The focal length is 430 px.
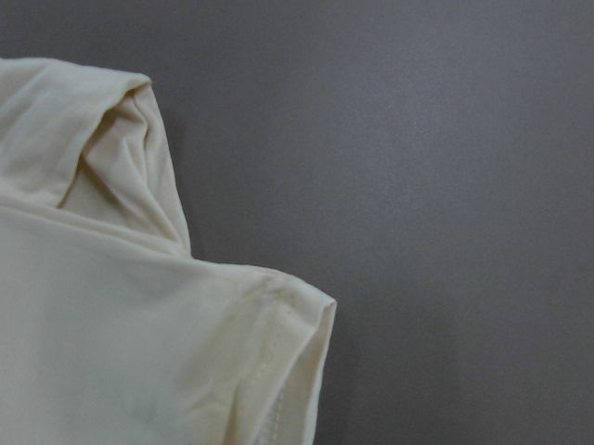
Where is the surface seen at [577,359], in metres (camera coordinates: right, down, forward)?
(0.123, 0.061, 0.188)

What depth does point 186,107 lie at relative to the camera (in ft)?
0.618

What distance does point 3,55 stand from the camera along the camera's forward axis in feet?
0.595

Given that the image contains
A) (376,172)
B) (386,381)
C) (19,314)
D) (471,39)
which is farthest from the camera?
(471,39)

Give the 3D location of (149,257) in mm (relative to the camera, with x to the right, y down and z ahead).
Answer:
(-54, 13, 156)

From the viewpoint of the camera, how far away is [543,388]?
182 mm

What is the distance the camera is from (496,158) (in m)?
0.206

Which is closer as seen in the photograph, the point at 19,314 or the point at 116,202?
the point at 19,314

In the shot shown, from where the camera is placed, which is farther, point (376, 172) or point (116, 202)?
point (376, 172)

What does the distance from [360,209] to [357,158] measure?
0.024m

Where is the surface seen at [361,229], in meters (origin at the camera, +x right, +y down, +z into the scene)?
(0.028, 0.004, 0.187)

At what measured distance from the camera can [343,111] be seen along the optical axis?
7.86 inches

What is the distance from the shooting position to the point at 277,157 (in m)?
0.189

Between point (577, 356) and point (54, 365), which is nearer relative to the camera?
point (54, 365)

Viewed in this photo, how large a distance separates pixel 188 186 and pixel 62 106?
0.181ft

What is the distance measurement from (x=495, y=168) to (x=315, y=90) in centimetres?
9.3

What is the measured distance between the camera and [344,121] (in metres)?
0.198

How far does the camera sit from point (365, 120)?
200 millimetres

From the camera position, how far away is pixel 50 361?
0.147m

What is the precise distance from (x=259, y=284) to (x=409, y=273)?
6.7 centimetres

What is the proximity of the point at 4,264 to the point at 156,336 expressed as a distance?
0.058m

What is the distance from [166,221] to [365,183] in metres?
0.087

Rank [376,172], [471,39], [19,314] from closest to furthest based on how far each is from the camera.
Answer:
[19,314] → [376,172] → [471,39]
